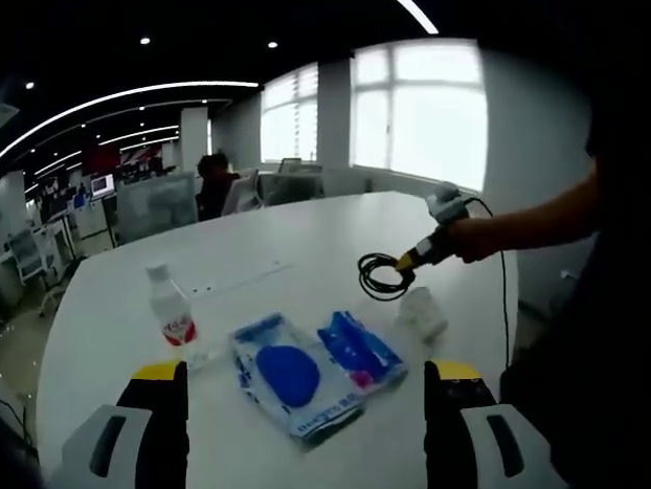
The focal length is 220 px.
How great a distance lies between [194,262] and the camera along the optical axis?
1.905ft

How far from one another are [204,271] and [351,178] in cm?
273.5

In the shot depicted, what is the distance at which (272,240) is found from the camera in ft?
2.42

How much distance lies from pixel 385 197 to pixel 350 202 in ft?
1.22

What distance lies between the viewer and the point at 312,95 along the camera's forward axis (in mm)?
3149

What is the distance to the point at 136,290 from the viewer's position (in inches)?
16.65

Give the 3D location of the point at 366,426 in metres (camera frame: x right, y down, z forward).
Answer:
(0.055, 0.225, 0.204)

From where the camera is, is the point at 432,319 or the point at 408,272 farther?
the point at 408,272

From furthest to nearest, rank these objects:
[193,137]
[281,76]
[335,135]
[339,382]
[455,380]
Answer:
[193,137] → [281,76] → [335,135] → [339,382] → [455,380]

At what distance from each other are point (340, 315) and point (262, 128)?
5.10 m

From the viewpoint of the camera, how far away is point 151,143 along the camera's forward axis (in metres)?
4.30

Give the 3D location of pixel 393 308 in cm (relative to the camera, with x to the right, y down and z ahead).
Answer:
(13.9, 12.9, 42.7)

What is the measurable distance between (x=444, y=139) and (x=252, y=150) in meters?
4.18

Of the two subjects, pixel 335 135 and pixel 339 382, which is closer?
pixel 339 382

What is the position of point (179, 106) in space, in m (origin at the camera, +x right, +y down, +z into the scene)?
(-3.809, -3.799, 4.121)

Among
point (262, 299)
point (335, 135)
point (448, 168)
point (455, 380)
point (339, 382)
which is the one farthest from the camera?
point (335, 135)

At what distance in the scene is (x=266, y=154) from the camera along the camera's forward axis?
451.1cm

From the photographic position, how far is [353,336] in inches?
12.21

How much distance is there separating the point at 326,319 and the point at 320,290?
0.09m

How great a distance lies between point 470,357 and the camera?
291 millimetres

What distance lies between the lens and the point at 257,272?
0.54 m

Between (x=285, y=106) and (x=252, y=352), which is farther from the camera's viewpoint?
(x=285, y=106)

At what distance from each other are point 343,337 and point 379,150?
277.1 centimetres
